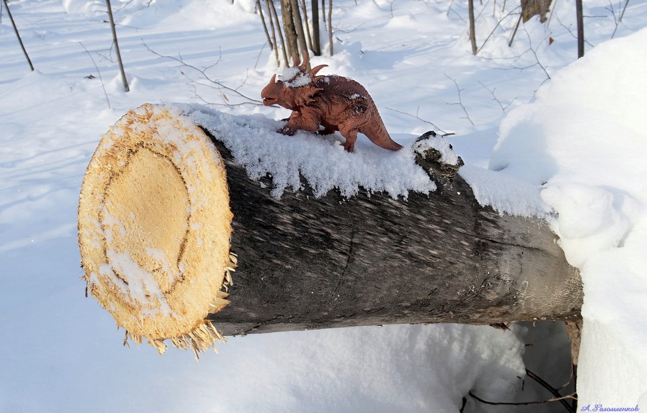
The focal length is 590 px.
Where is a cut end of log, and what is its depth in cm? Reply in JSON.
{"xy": [158, 229], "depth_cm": 59.9}
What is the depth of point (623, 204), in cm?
71.6
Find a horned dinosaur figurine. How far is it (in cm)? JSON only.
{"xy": [327, 105], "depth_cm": 67.9}
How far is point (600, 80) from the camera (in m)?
0.857
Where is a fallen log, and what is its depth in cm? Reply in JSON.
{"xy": [327, 252], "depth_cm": 59.9}
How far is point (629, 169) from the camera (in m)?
0.754
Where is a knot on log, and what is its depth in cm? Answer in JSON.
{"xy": [436, 157], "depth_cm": 68.0}
